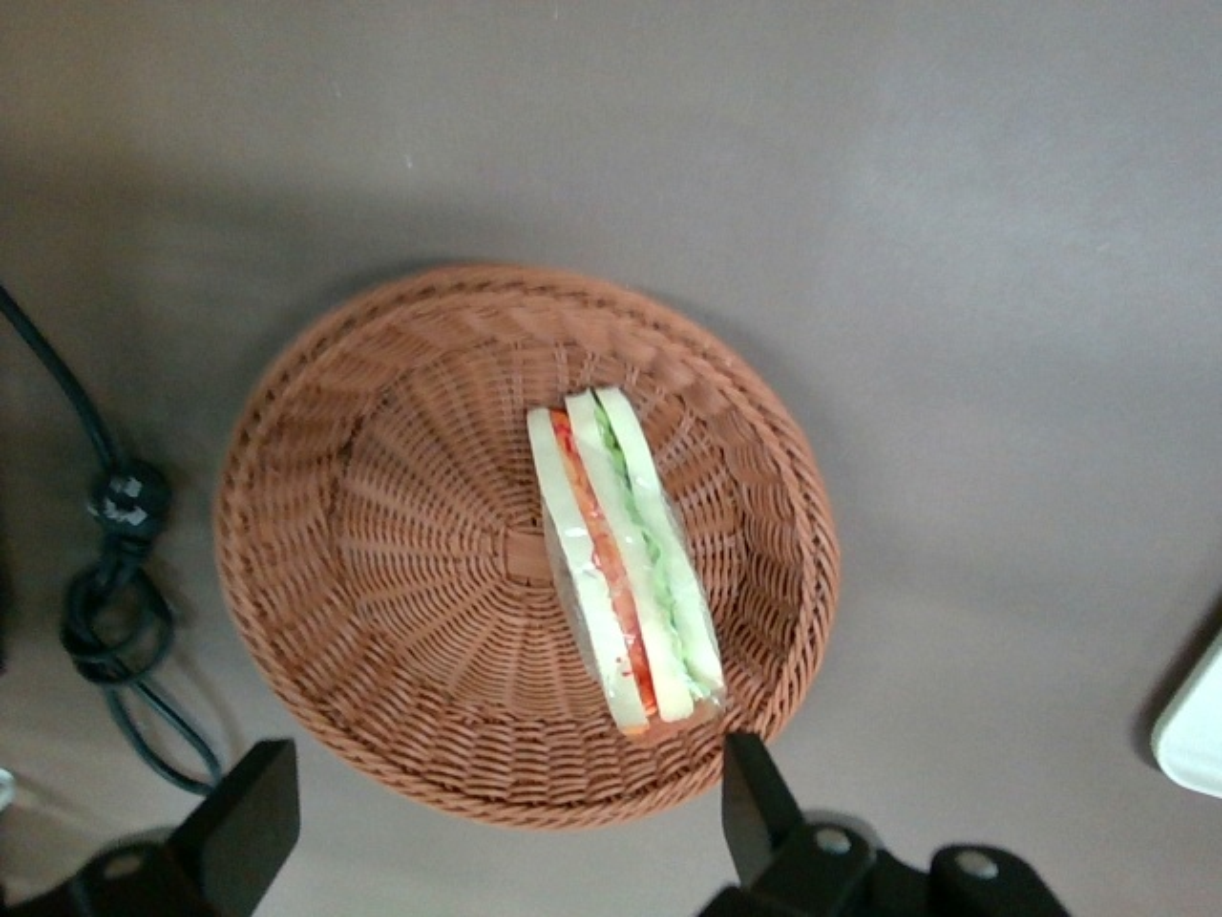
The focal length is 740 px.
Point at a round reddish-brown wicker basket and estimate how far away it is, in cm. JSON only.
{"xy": [384, 554], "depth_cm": 39.4}
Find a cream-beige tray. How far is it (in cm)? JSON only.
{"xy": [1194, 734], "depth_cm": 40.2}
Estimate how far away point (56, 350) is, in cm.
38.1
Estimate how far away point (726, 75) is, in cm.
31.4
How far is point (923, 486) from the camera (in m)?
0.371
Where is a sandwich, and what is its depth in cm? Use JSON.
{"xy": [621, 562], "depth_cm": 29.7}
